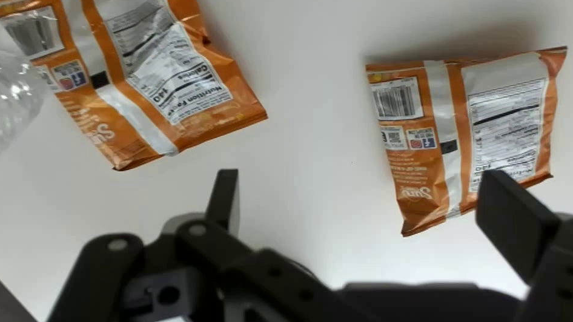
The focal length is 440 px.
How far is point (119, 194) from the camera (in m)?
0.42
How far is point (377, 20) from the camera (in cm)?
32.2
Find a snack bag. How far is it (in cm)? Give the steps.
Pixel: (464, 107)
Endpoints: (386, 150), (549, 135)
Size in the image = √((549 − 386)² + (150 − 135)²) = 164 px
Physical size ≈ 12.3 cm
Depth = focal length × physical size ÷ size in the image = 440 × 12.3 ÷ 164 = 33.0 cm
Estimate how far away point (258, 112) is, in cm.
34.4
